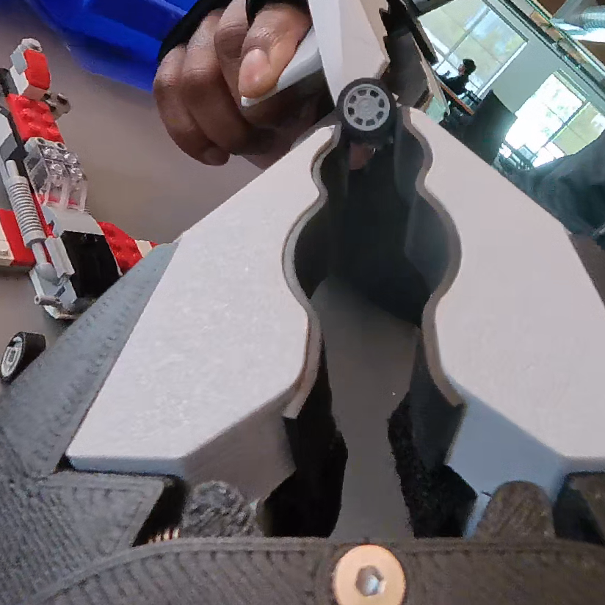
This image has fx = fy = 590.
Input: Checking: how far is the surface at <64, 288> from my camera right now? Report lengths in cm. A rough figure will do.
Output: About 21 cm from the camera.
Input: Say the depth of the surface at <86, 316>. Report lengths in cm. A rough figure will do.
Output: 9 cm from the camera.
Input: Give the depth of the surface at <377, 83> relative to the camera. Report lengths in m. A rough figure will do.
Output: Looks like 0.13 m.
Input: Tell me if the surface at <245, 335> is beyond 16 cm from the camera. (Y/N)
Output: N
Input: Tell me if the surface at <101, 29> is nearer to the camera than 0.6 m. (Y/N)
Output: Y
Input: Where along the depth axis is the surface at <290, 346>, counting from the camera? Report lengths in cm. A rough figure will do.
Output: It's about 8 cm away.
